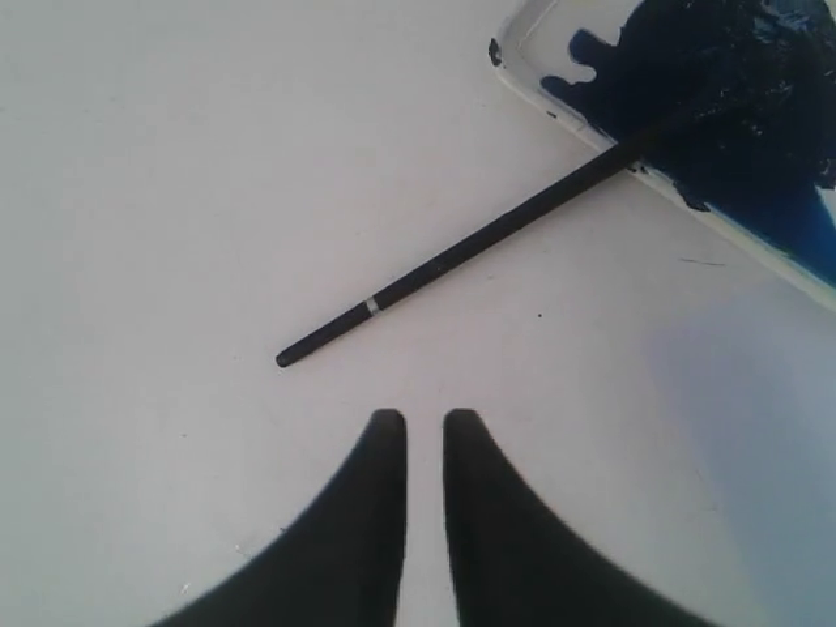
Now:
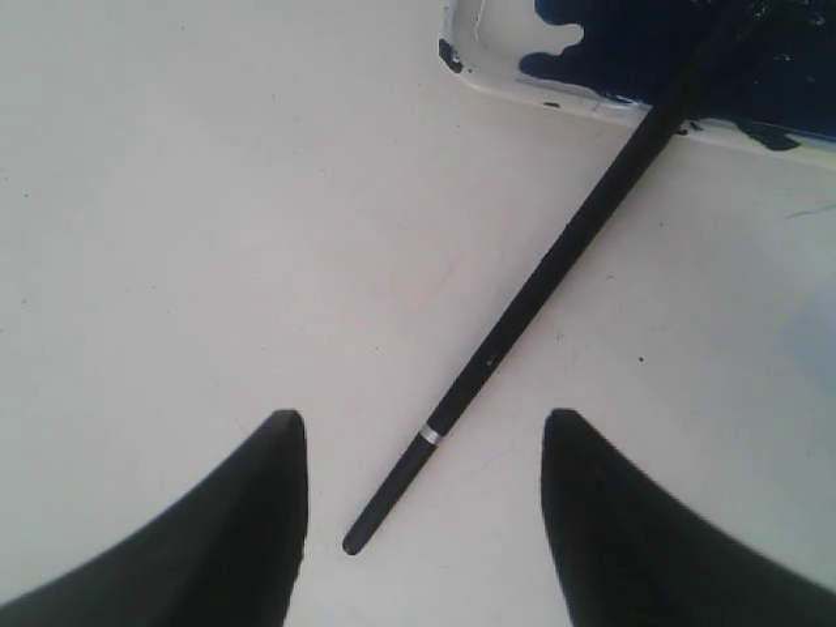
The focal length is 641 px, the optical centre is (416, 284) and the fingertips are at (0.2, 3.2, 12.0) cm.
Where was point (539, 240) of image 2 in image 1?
[501, 206]
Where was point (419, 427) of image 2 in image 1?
[366, 297]
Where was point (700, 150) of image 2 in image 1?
[640, 189]
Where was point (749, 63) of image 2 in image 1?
[697, 141]
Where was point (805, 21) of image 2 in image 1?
[748, 127]
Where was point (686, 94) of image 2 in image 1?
[644, 144]
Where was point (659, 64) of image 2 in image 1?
[636, 117]
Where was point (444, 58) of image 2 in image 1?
[491, 52]
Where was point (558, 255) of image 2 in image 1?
[508, 220]
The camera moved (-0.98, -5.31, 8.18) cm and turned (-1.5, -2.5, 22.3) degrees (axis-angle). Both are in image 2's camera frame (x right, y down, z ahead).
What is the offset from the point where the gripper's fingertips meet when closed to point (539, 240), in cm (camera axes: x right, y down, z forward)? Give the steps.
In image 1: (501, 206)
Lens distortion: small
Corrected for the turn = (501, 206) rotated by (1.5, 2.5, -22.3) degrees = (490, 157)
Parallax in y = 157 - 240 = -83 px
Pixels from centre = 157 - 284 = -127 px
Depth = (focal length * move down - pixels from centre * move ahead) / parallax = (641 * (-5.31) - (-127) * 8.18) / (-83) = (-3403.71 - (-1038.86)) / (-83) = -2364.85 / (-83) = 28.5 cm
Right of the camera = (x - centre x) * depth / focal length = (539 - 416) * 28.5 / 641 = 5.5 cm
Down from the camera = (y - centre y) * depth / focal length = (240 - 284) * 28.5 / 641 = -2.0 cm
From the fingertips = (right, down, depth) - fingertips = (5.5, -2.0, 28.5) - (0.2, 3.2, 12.0) = (5.3, -5.2, 16.5) cm
Would closing now pinch that exact spot? no
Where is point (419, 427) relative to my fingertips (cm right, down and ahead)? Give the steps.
In image 1: (366, 297)
Lens distortion: small
Corrected for the turn = (366, 297) rotated by (1.5, 2.5, -22.3) degrees = (399, 293)
Parallax in y = 293 - 427 = -134 px
Pixels from centre = 293 - 284 = 9 px
Depth = (focal length * move down - pixels from centre * move ahead) / parallax = (641 * (-5.31) - 9 * 8.18) / (-134) = (-3403.71 - 73.62) / (-134) = -3477.33 / (-134) = 26.0 cm
Right of the camera = (x - centre x) * depth / focal length = (419 - 416) * 26.0 / 641 = 0.1 cm
Down from the camera = (y - centre y) * depth / focal length = (427 - 284) * 26.0 / 641 = 5.8 cm
From the fingertips = (right, down, depth) - fingertips = (0.1, 5.8, 26.0) - (0.2, 3.2, 12.0) = (-0.1, 2.6, 14.0) cm
Would closing now pinch that exact spot? no
